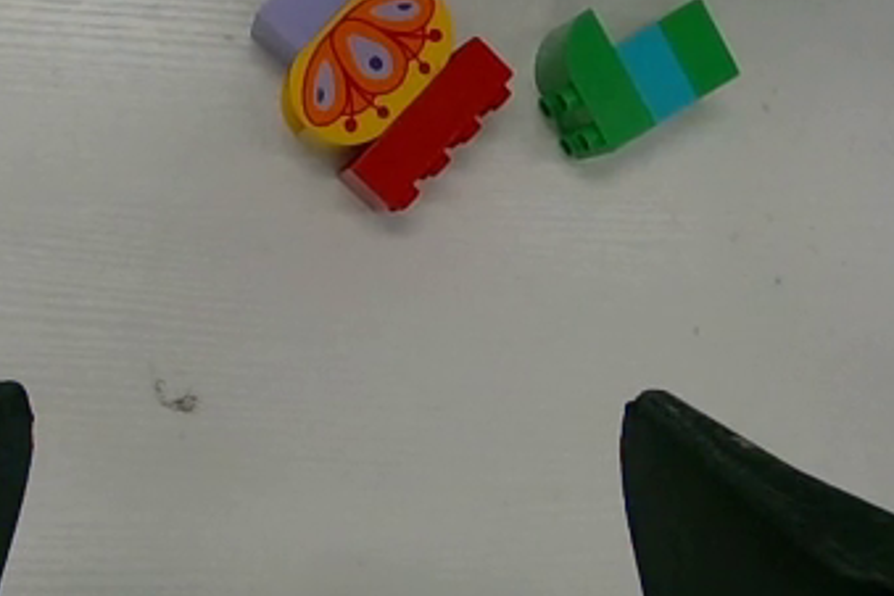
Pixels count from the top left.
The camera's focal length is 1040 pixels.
[request] Which horizontal side of the green brick @ (710, 64) does the robot's hand occupy in the photo?
[reply] left
[request] Against the green brick @ (710, 64), is the small red lego @ (410, 154) positioned right or left in this shot?
[reply] left
[request] In this photo, which way must the small red lego @ (410, 154) travel vertically to reach the green brick @ (710, 64): up or down?
[reply] up
